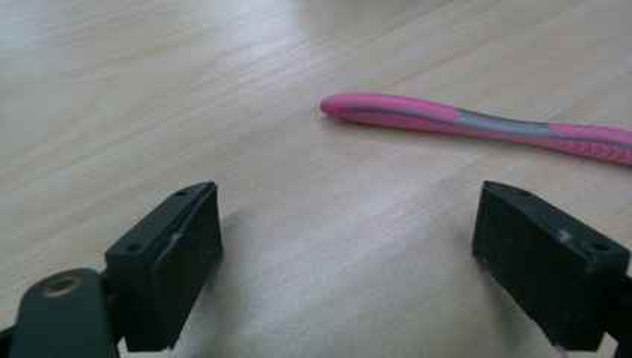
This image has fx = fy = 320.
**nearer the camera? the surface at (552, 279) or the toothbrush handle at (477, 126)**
surface at (552, 279)

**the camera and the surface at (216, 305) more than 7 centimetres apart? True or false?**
true

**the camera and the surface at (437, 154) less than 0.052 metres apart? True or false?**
false

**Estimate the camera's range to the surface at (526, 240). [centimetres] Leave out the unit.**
7.0

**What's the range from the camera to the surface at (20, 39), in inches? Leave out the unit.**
5.9

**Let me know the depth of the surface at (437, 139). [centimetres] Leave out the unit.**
12.3

